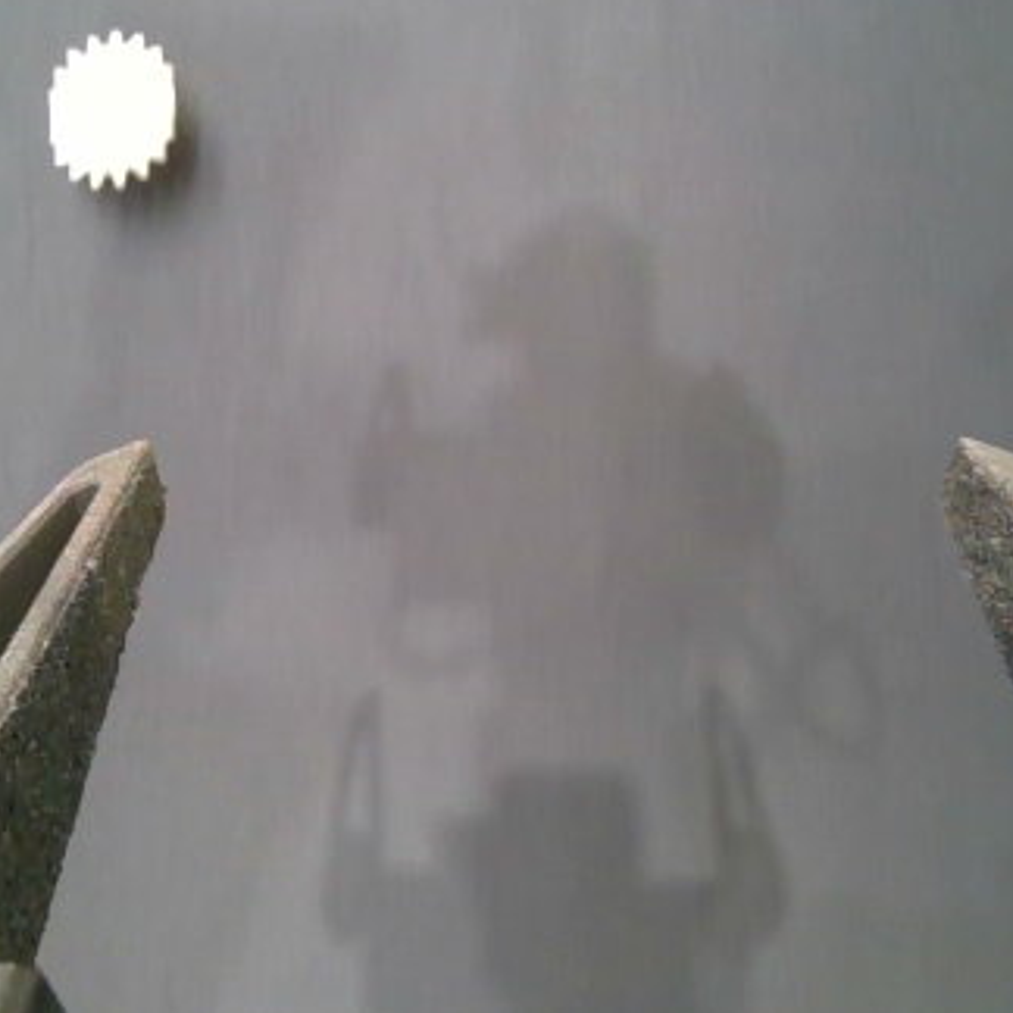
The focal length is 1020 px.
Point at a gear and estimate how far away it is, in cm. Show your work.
Pixel: (114, 79)
Edges: (112, 32), (112, 186)
Size in the image = 186 − 32 = 154 px
Real size ≈ 5.0 cm
Distance from the camera = focal length × real size / size in the image = 1020 × 5.0 / 154 = 33.1 cm
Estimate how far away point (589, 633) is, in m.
0.310
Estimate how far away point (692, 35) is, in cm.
34.9
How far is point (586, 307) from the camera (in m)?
0.331
